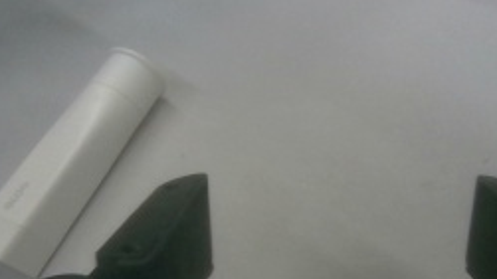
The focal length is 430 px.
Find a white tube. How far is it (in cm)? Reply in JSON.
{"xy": [14, 234], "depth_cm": 13.4}
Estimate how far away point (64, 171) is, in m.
0.147
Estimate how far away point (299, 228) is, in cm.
14.6
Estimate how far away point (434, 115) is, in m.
0.165
